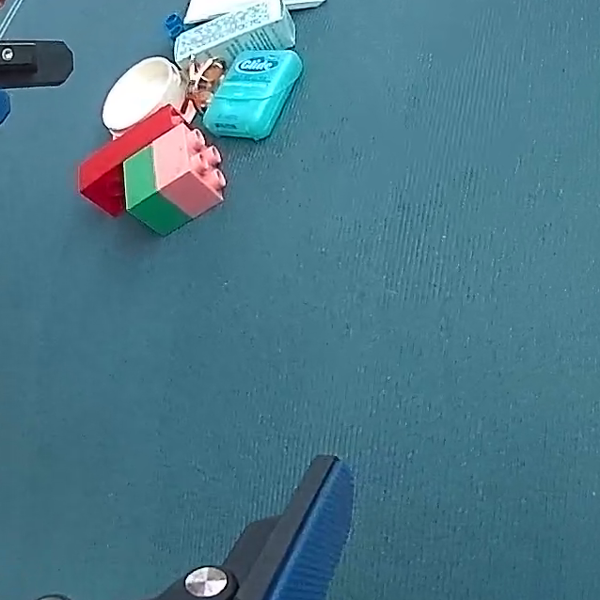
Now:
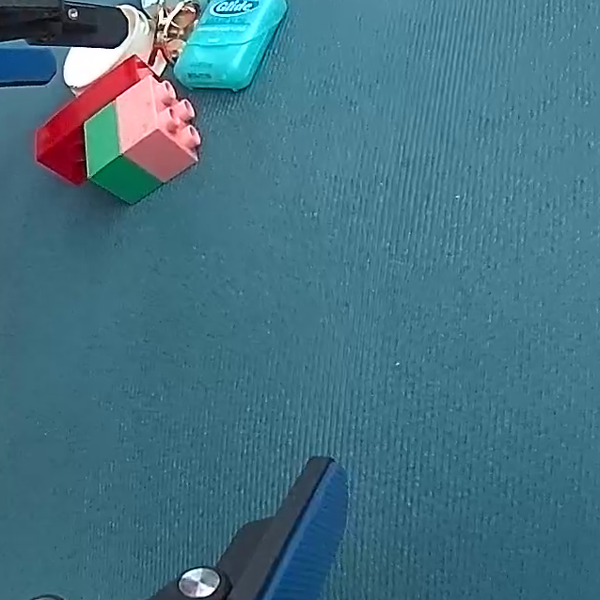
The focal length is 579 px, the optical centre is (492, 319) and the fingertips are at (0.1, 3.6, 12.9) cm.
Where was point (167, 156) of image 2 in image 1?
[196, 195]
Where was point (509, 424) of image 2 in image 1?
[481, 430]
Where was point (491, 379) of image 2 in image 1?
[467, 392]
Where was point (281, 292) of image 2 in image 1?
[292, 315]
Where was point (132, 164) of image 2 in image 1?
[165, 200]
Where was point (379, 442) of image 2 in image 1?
[370, 446]
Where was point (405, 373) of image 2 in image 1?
[395, 386]
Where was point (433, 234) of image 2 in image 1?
[422, 268]
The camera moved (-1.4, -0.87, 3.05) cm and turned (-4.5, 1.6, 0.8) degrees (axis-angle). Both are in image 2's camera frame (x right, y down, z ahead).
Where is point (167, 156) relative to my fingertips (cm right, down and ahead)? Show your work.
Match in image 1: (196, 195)
Lens distortion: too large to triangulate
Estimated depth: about 19.7 cm
Right of the camera: about -12.9 cm
Down from the camera: about -6.5 cm
From the fingertips = (right, down, depth) - fingertips = (-12.9, -6.5, 19.7) - (0.1, 3.6, 12.9) = (-13.0, -10.1, 6.8) cm
Between the fingers? no
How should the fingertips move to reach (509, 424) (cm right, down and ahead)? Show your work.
Match in image 1: (481, 430)
Lens distortion: small
With the camera's turn undone = (481, 430) rotated by (4.5, -1.6, -0.8) degrees = (466, 384)
Shift in x = 466 - 509 = -43 px
Pixels from centre = 466 - 492 = -26 px
Depth = (focal length * move right - pixels from centre * move ahead) / shift = (579 * (-1.4) - (-26) * 3.05) / (-43) = (-810.6 - (-79.3)) / (-43) = -731.3 / (-43) = 17.0 cm
Right of the camera = (x - centre x) * depth / focal length = (509 - 492) * 17.0 / 579 = 0.5 cm
Down from the camera = (y - centre y) * depth / focal length = (424 - 319) * 17.0 / 579 = 3.1 cm
From the fingertips = (right, down, depth) - fingertips = (0.5, 3.1, 17.0) - (0.1, 3.6, 12.9) = (0.4, -0.5, 4.1) cm
Between the fingers? no
